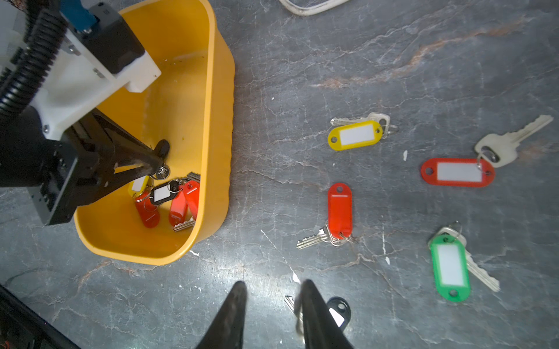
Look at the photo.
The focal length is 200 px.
Is a finger opening of 1 centimeter wide enough for the yellow-tagged key near <358, 135>? True or false?
false

In the camera view, which way is the yellow storage box near <181, 112> from the yellow-tagged key near <358, 135>: left or right?
left

quick one: does the red-tagged key near <340, 217> move right or left to get to the yellow storage box near <181, 112>?
left

